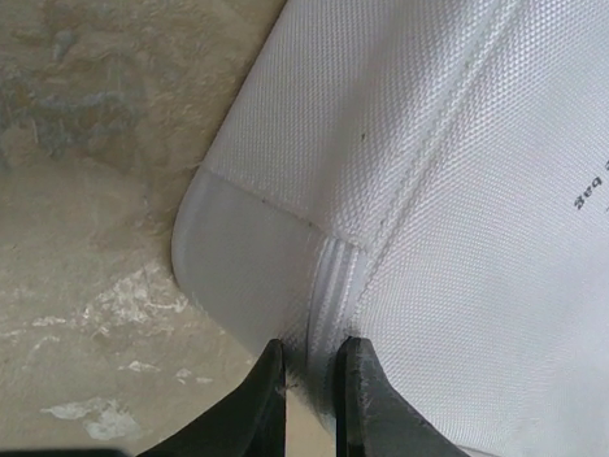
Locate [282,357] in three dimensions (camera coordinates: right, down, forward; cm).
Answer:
(-0.5, 3.0, 13.1)

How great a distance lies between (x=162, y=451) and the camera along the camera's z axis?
0.253 ft

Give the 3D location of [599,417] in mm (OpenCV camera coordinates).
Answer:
(133, 85, 236)

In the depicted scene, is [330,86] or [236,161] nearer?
[330,86]

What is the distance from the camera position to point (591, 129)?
0.167m

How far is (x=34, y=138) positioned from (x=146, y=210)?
40 mm

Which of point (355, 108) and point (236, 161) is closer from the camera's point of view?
point (355, 108)

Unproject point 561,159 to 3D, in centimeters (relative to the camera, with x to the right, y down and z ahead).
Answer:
(7.9, -2.1, 16.5)

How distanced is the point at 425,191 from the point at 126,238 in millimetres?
103

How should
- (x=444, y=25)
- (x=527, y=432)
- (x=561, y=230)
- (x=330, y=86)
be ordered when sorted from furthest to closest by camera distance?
(x=527, y=432) > (x=561, y=230) > (x=330, y=86) > (x=444, y=25)

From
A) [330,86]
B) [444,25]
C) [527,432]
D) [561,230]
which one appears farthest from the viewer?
[527,432]

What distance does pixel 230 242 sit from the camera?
17.5 cm

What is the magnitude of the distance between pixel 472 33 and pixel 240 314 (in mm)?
102

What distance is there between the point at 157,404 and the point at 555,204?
6.41 inches

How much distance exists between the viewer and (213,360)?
0.227 m

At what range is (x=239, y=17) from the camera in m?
0.189

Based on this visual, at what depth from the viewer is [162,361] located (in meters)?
0.213

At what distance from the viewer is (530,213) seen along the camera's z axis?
6.52 inches

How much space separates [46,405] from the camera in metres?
0.193

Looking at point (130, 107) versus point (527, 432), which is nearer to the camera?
point (130, 107)

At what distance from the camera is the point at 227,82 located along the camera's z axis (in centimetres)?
19.4

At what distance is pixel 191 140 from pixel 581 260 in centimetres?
14.2

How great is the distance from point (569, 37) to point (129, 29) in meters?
0.126
